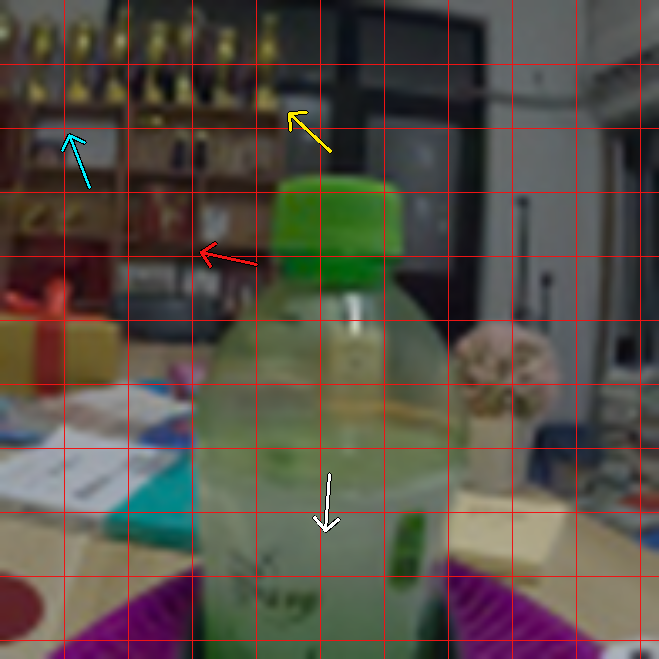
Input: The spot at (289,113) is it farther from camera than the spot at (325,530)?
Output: yes
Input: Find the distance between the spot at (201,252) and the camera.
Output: Looks like 3.25m.
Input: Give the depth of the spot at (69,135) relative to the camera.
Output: 3.09m or so.
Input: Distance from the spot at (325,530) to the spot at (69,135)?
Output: Around 3.46m, point to point.
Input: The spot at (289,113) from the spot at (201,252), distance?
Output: Around 0.96m.
